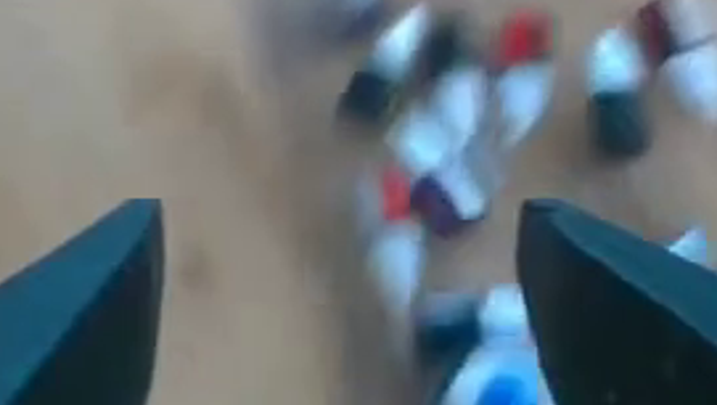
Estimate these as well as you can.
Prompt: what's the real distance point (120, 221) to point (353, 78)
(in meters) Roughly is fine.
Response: Around 0.25 meters

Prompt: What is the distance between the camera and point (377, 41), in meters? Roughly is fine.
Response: Around 0.34 meters

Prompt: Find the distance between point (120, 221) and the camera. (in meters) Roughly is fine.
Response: Around 0.10 meters

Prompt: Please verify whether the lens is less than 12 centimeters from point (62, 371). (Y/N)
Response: Y

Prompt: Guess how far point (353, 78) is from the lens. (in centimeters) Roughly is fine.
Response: Around 34 centimeters

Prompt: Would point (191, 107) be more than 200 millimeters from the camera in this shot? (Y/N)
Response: Y

